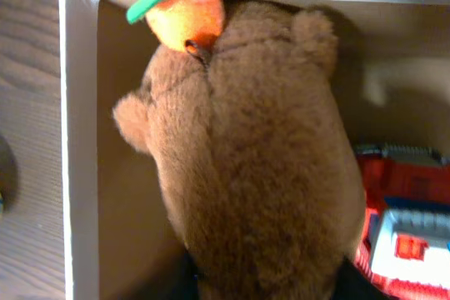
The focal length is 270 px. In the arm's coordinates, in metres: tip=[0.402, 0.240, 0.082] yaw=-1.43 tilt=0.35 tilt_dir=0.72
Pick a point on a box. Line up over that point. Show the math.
Box: at (432, 79)
Going straight down, the gripper lands at: (261, 248)
Offset right in the picture ≈ 0.081 m
Offset up in the picture ≈ 0.066 m
Picture right, in the arm's axes = (cos(yaw), sin(yaw)) = (cos(-1.43), sin(-1.43)) = (0.140, -0.990)
Picture up, in the arm's axes = (-sin(yaw), cos(yaw)) = (0.990, 0.140)
Move = offset right * picture right + offset up * picture up = 0.081 * (0.140, -0.990) + 0.066 * (0.990, 0.140) = (0.077, -0.071) m
New position = tip + move = (0.402, 0.240) + (0.077, -0.071) = (0.479, 0.169) m
Length of the move = sqrt(0.077^2 + (-0.071)^2) = 0.105 m
Already lined up (within 0.02 m)? 0.105 >= 0.02, so no
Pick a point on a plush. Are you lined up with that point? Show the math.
Plush: at (229, 115)
Going straight down, the gripper lands at: (261, 248)
Offset right in the picture ≈ -0.006 m
Offset up in the picture ≈ 0.046 m
Picture right, in the arm's axes = (cos(yaw), sin(yaw)) = (cos(-1.43), sin(-1.43)) = (0.140, -0.990)
Picture up, in the arm's axes = (-sin(yaw), cos(yaw)) = (0.990, 0.140)
Move = offset right * picture right + offset up * picture up = -0.006 * (0.140, -0.990) + 0.046 * (0.990, 0.140) = (0.045, 0.012) m
New position = tip + move = (0.402, 0.240) + (0.045, 0.012) = (0.447, 0.252) m
Length of the move = sqrt(0.045^2 + 0.012^2) = 0.047 m
Lined up (within 0.02 m)? 0.047 >= 0.02, so no
